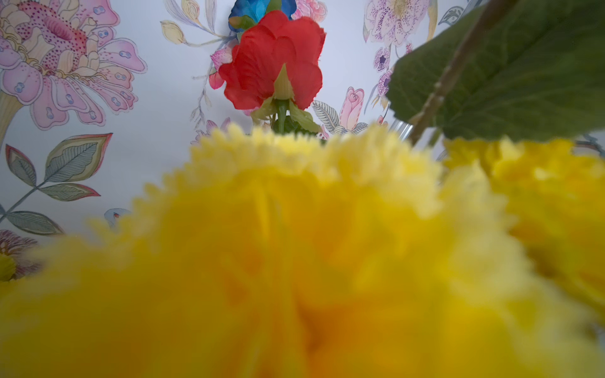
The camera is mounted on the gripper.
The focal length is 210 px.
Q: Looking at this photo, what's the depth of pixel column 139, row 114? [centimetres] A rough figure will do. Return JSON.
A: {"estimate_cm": 26}
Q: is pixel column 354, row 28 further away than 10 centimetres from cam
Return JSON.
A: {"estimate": true}
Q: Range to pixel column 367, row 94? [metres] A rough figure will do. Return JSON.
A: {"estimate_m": 0.39}
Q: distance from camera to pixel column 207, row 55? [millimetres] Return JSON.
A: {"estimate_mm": 269}
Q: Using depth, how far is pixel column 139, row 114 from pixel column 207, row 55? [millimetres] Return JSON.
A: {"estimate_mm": 110}
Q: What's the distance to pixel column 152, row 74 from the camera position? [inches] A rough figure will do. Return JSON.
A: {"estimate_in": 10}
